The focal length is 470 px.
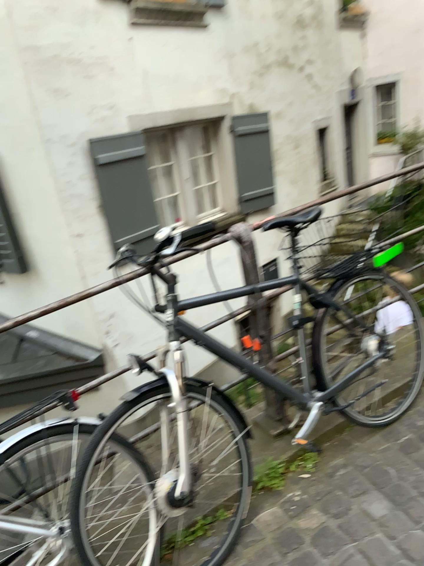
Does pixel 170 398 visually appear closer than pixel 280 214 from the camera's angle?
Yes

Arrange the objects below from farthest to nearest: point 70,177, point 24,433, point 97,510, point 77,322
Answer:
point 77,322 → point 70,177 → point 97,510 → point 24,433

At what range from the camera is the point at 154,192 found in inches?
194

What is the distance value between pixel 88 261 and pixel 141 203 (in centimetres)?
81

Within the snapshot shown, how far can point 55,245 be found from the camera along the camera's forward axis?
14.6ft

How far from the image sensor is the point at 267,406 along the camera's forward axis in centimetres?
212

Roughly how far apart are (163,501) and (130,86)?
4.01 m

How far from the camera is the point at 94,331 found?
15.2 feet

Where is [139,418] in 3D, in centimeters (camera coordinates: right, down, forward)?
(-28, 52, 181)

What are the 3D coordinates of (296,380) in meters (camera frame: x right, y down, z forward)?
(0.36, 0.43, 2.06)

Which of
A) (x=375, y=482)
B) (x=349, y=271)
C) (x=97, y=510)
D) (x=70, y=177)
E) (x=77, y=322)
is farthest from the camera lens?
(x=77, y=322)

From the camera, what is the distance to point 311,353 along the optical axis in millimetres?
1938

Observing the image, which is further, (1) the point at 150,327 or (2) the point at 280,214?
(1) the point at 150,327

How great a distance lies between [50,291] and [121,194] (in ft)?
3.94

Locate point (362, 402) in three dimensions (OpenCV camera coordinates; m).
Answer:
(0.70, 0.57, 2.22)

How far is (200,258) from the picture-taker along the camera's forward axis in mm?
1841

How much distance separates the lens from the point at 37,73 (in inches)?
151

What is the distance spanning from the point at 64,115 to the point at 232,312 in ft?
10.0

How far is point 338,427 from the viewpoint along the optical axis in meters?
2.14

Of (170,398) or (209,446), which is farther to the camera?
(209,446)

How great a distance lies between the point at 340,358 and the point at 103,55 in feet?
11.7

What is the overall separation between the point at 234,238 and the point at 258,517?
106cm

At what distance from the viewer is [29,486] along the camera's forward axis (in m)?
1.48
